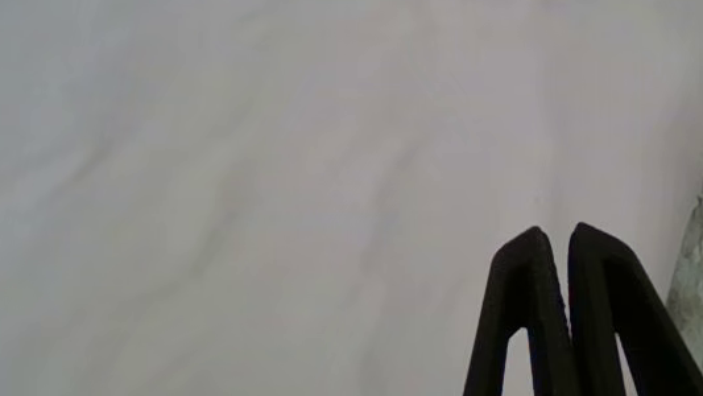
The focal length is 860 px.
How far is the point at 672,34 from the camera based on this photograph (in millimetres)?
359

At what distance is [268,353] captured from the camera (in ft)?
1.009

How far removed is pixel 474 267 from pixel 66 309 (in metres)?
0.152

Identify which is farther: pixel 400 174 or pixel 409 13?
pixel 409 13

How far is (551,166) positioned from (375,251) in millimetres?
76

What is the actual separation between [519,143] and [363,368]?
11.0cm

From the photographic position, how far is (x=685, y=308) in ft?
0.886

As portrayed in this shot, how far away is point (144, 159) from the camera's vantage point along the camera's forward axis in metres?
0.367

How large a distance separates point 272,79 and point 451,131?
82 millimetres

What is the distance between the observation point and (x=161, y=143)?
1.213 feet

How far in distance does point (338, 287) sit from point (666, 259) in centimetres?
11.9

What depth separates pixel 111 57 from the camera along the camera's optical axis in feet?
1.317

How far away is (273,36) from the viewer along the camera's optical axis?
39.2 cm

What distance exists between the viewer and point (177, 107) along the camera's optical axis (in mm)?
379

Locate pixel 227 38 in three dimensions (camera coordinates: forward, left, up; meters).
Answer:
(0.396, 0.052, 0.068)

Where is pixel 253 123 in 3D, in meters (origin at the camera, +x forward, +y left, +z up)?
(0.367, 0.038, 0.029)

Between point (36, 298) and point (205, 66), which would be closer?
point (36, 298)

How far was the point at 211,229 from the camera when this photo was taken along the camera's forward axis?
13.46 inches

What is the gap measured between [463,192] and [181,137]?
0.120m

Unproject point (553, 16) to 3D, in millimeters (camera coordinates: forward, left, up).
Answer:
(374, -88, 78)
